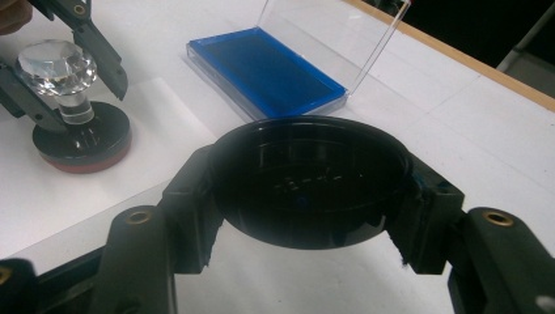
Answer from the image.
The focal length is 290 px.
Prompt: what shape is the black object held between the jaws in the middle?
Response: it's round, like a shallow disc or dish.

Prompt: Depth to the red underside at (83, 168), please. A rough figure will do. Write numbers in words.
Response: Seventeen centimetres

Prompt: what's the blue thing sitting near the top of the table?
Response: it looks like an ink pad in a clear plastic case with its lid open.

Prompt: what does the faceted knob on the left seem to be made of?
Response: clear glass or acrylic

